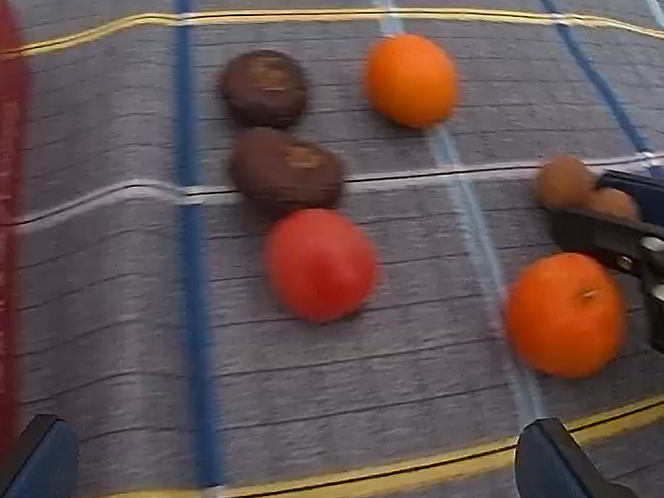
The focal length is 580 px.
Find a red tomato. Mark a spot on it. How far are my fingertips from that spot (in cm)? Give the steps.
Where the fingertips would meet: pixel (293, 410), depth: about 13.1 cm
Red tomato: pixel (321, 260), depth: about 16.7 cm
Forward = object depth - fingertip depth = 16.7 - 13.1 = 3.6 cm
Right of the fingertips: about 0.8 cm
Down from the fingertips: about -3.4 cm
Total distance = sqrt(forward^2 + right^2 + down^2) = sqrt(3.6^2 + 0.8^2 + (-3.4)^2) = 5.0 cm
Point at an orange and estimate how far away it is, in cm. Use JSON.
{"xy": [563, 311], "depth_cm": 16.1}
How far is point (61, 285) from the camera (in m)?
0.189
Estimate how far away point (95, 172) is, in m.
0.210
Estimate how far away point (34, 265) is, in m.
0.195
